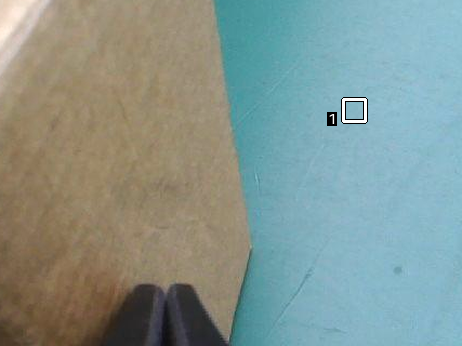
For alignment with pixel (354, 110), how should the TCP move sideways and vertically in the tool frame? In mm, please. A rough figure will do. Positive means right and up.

[+96, +12]

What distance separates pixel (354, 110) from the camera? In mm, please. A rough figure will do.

269

